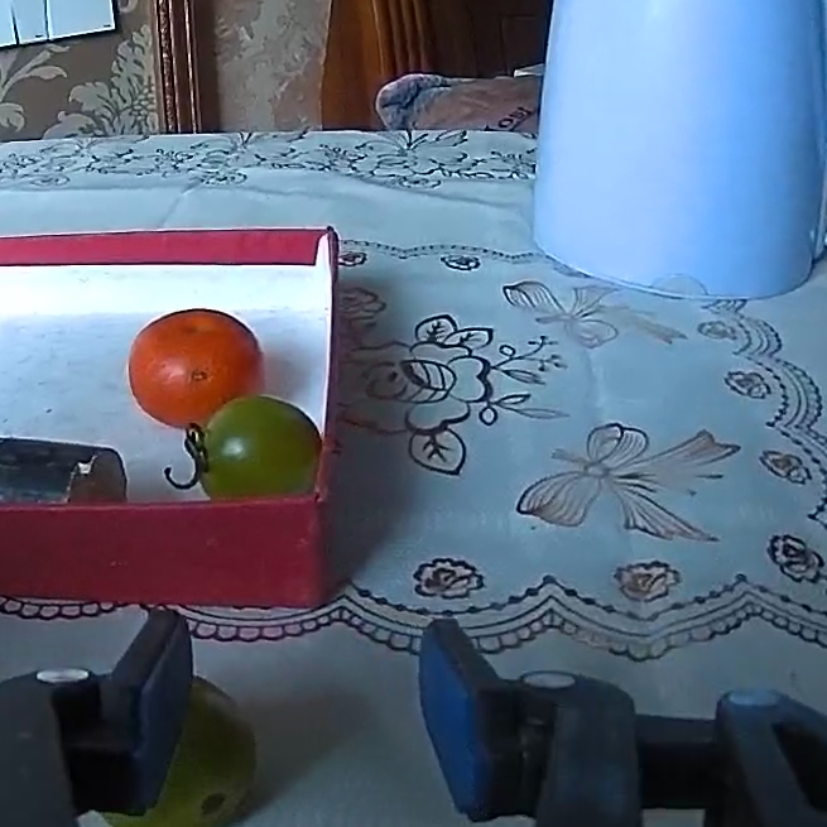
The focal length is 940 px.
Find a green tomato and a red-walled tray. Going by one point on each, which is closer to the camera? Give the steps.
Green tomato: pixel (259, 448), depth ≈ 25.1 cm
Red-walled tray: pixel (6, 335), depth ≈ 37.8 cm
Compare the depths: 25.1 < 37.8
Closer: green tomato
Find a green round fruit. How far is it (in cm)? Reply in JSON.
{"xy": [210, 774], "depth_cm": 15.2}
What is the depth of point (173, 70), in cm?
115.7
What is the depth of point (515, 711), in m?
0.10
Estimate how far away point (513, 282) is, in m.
0.41
